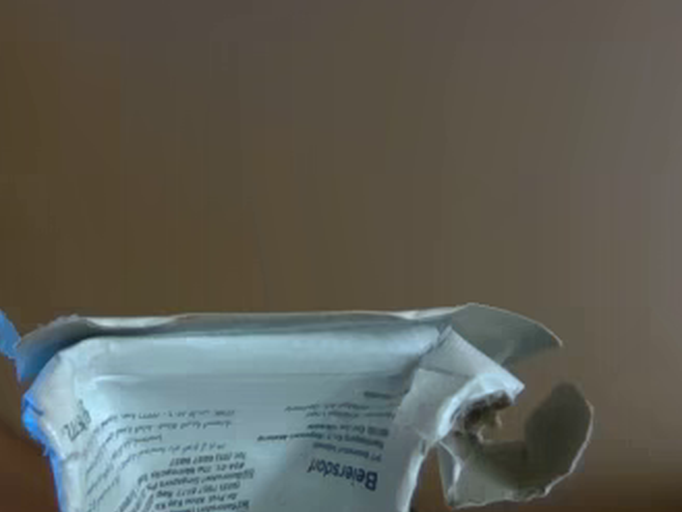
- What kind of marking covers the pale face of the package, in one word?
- Text
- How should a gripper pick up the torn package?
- Grip it gently around its main body and avoid pulling on the loose torn flaps.
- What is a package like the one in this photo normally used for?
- It is normally used to hold and protect a product until someone needs it.
- How do the white printed packet at <235, 459> and the point at <1, 98> compare, which is closer to the camera? Reply in plain English.
- In this photo, of the white printed packet at <235, 459> and the point at <1, 98>, the one closer to the camera is the white printed packet at <235, 459>.
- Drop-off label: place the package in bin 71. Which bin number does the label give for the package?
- The label says the package goes in bin 71.
